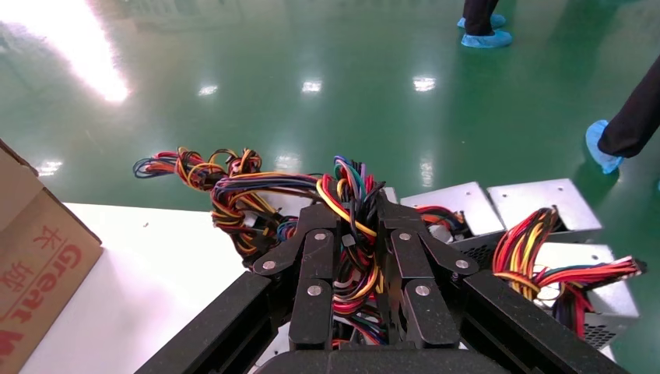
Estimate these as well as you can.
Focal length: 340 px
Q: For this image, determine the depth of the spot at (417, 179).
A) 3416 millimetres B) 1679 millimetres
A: B
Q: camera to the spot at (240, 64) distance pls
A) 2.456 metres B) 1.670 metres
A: A
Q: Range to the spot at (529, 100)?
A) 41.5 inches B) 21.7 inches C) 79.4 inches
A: C
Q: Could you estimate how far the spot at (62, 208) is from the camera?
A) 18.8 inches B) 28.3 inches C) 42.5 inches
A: A
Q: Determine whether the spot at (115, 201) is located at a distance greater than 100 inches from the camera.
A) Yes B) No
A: B
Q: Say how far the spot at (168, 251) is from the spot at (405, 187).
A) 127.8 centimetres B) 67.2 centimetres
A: A
